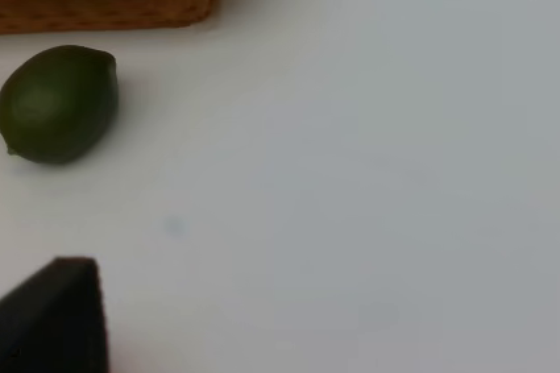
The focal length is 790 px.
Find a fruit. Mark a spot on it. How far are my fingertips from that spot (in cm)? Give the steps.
Where the fingertips would meet: at (387, 293), depth ≈ 12.0 cm
Fruit: at (58, 100), depth ≈ 44.4 cm
Ahead = object depth - fingertip depth = 44.4 - 12.0 = 32.4 cm
Right of the fingertips ≈ -17.0 cm
Down from the fingertips ≈ -2.5 cm
Distance = √(ahead² + right² + down²) = √(32.4² + (-17.0)² + (-2.5)²) = 36.7 cm
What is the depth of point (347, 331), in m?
0.394
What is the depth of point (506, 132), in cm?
47.8
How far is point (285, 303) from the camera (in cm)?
40.5
